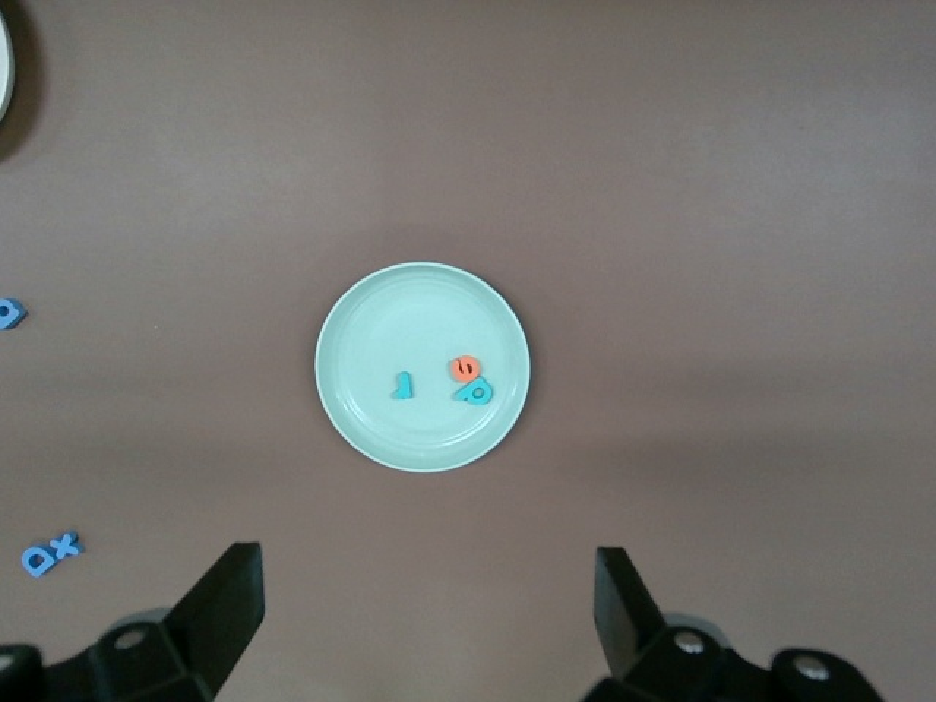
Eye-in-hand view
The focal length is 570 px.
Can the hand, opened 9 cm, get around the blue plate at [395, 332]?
No.
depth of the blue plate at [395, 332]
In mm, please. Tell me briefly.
The blue plate at [395, 332] has a depth from the camera of 539 mm.
